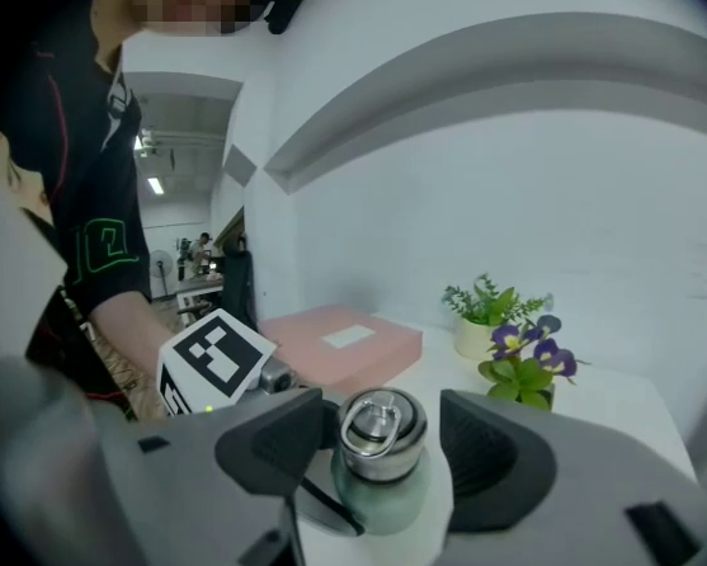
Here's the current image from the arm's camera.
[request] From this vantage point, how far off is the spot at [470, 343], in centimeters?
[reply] 33.6 cm
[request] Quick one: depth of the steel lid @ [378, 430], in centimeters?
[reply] 7.8 cm
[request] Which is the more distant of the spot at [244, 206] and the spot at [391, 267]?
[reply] the spot at [244, 206]
